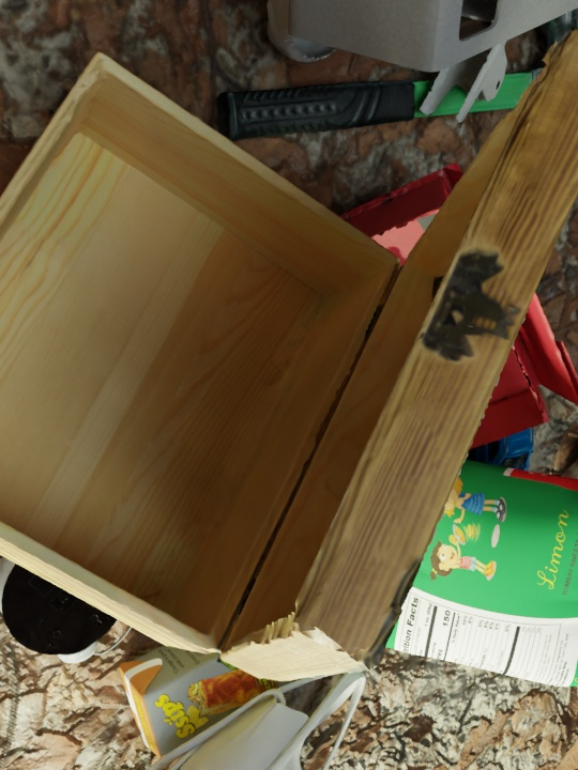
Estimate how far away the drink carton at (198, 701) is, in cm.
78.8
